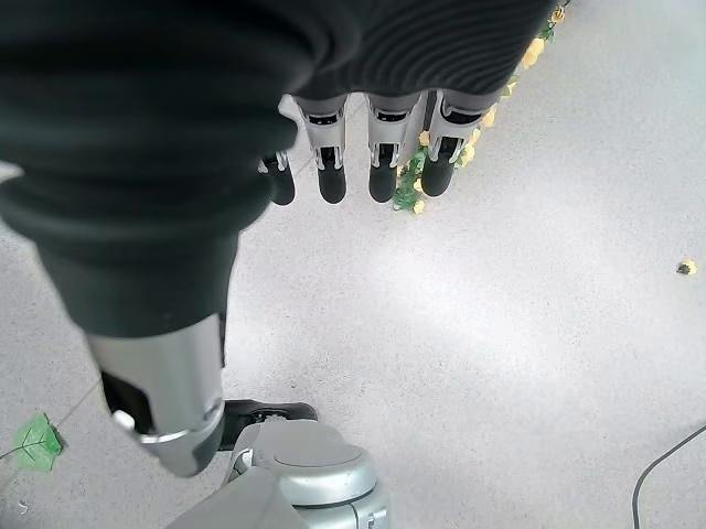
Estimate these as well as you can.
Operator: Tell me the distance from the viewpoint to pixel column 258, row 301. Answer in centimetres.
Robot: Estimated at 57.3 cm.
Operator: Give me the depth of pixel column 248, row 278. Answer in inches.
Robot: Approximately 22.8 in.
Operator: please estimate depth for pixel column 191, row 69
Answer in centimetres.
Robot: Somewhere near 4.6 cm.
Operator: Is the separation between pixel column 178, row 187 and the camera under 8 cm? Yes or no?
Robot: yes
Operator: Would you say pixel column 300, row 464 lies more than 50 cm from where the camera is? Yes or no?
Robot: no
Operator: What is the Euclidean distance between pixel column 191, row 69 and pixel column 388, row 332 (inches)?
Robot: Just about 21.7 in.
